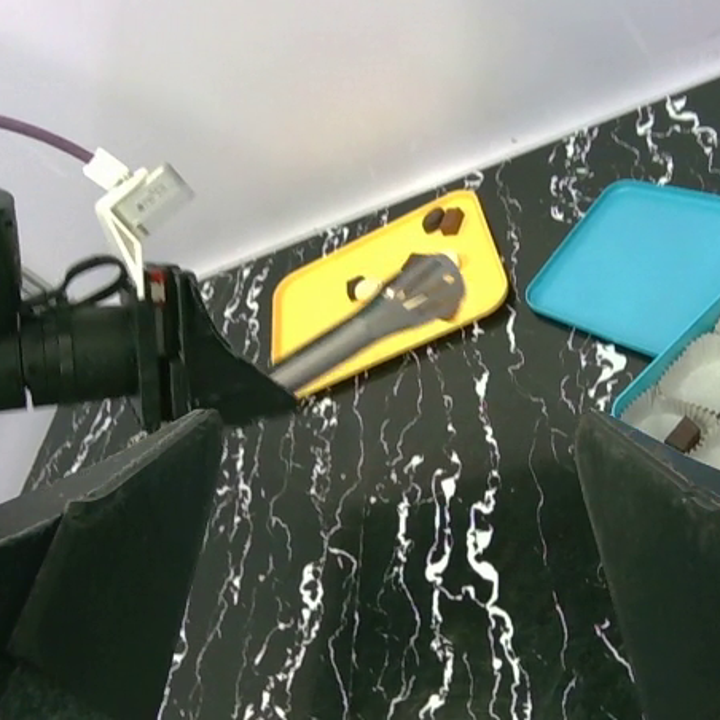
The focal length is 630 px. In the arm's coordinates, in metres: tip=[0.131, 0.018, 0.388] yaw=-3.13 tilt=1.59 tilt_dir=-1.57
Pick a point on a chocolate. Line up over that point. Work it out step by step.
Chocolate: at (685, 437)
Going straight down, the gripper lands at: (671, 713)
Gap right in the picture ≈ 0.064 m
Gap up in the picture ≈ 0.175 m
Picture right, in the arm's axes = (cos(yaw), sin(yaw)) = (cos(-3.13), sin(-3.13)) = (-1.000, -0.012)
Picture up, in the arm's axes = (-sin(yaw), cos(yaw)) = (0.012, -1.000)
Move = gap right × picture right + gap up × picture up = 0.064 × (-1.000, -0.012) + 0.175 × (0.012, -1.000) = (-0.062, -0.176) m
Target = tip + move = (0.131, 0.018) + (-0.062, -0.176) = (0.069, -0.158) m
Length of the move = √((-0.062)² + (-0.176)²) = 0.187 m
Lined up already (within 0.02 m)? 0.187 ≥ 0.02, so no
